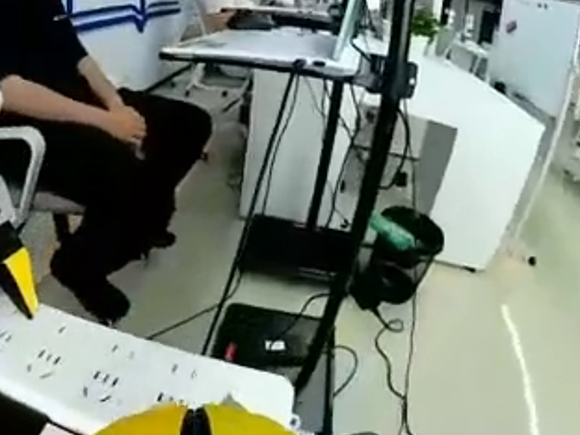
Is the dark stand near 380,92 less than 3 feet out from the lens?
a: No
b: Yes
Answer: b
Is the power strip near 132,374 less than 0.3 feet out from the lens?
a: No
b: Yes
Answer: a
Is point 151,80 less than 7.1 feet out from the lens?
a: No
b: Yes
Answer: a
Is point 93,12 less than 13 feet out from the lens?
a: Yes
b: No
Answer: a
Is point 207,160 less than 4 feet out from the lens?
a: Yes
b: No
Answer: b
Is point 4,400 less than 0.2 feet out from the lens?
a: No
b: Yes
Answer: a
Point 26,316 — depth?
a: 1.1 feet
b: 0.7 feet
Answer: b
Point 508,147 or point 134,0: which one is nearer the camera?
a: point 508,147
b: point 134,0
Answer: a
